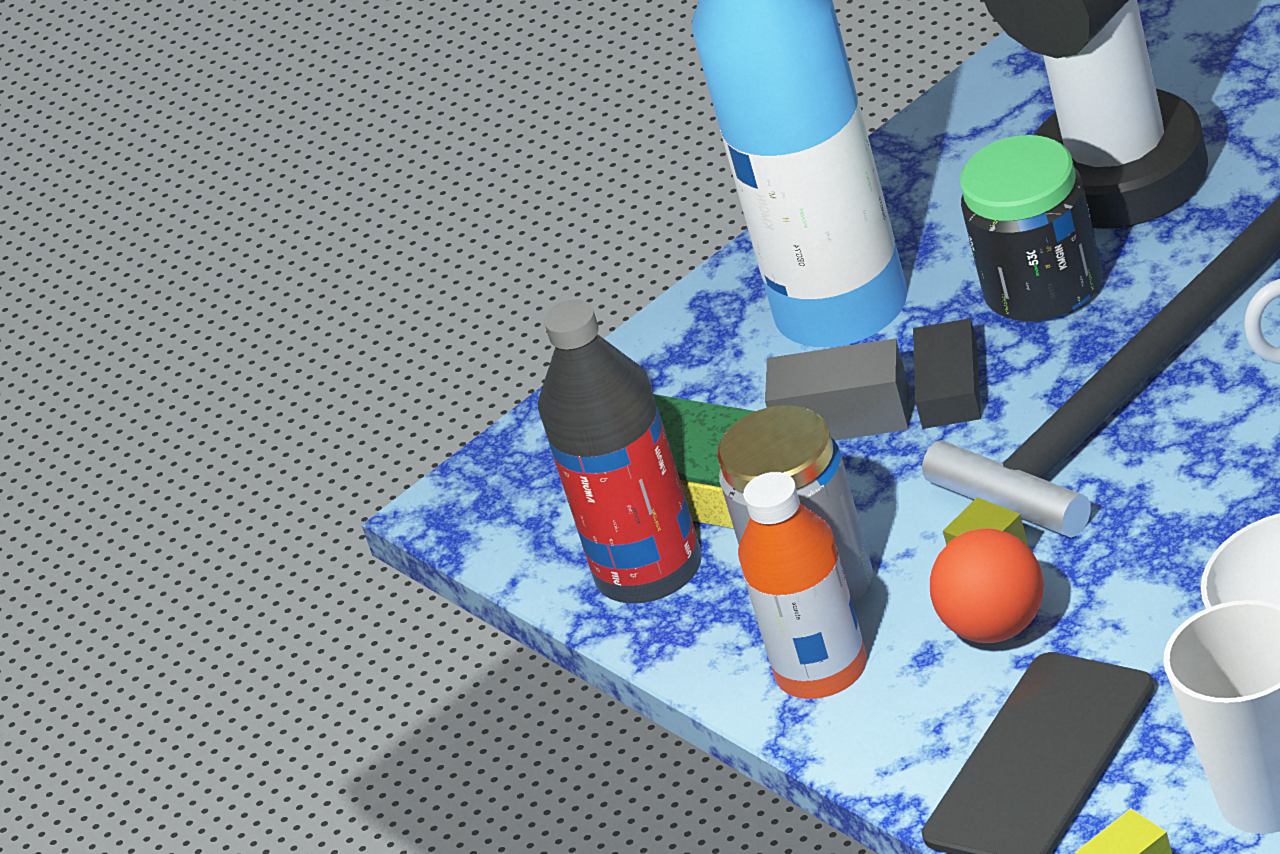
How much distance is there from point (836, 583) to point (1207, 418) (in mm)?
290

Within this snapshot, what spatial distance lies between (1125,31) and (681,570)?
45.1cm

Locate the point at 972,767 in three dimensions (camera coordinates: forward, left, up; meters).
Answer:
(2.816, -0.189, -0.194)

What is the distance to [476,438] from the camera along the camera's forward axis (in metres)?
3.17

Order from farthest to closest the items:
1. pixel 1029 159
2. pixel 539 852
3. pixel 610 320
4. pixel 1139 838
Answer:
1. pixel 610 320
2. pixel 539 852
3. pixel 1029 159
4. pixel 1139 838

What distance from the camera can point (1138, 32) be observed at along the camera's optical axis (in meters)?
3.13

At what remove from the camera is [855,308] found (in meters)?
3.13

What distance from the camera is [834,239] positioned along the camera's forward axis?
3.10 m

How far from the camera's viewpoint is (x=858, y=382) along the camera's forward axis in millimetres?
3054

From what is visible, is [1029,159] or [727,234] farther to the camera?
[727,234]

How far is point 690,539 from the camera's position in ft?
9.85

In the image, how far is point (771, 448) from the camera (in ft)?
9.51

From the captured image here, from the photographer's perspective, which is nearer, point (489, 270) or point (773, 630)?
point (773, 630)

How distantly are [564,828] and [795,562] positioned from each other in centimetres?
112.3

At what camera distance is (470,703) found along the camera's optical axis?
4.07 meters

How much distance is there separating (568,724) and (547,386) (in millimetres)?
1121

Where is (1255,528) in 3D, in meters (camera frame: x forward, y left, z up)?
(2.880, -0.358, -0.059)
